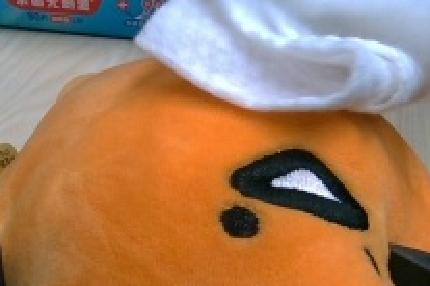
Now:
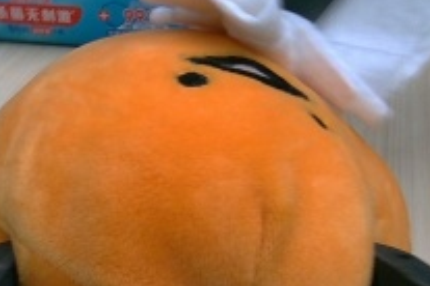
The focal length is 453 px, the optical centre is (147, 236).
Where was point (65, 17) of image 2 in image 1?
[84, 5]
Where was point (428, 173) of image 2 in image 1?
out of view
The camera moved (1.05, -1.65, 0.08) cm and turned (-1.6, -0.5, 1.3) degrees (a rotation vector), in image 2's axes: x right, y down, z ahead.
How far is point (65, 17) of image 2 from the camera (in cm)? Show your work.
Same point in image 1: (84, 5)
Lens distortion: small
With the camera's turn undone = (84, 5) rotated by (1.6, 0.5, -1.3) degrees = (82, -9)
Shift in y = -9 - 17 = -26 px
Pixels from centre = -9 - 236 = -245 px
Depth = (focal length * move down - pixels from centre * move ahead) / shift = (453 * (-1.65) - (-245) * 0.08) / (-26) = (-747.45 - (-19.6)) / (-26) = -727.85 / (-26) = 28.0 cm
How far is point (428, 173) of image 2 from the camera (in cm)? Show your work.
Same point in image 1: out of view, so can't triangulate
Estimated depth: about 23.2 cm
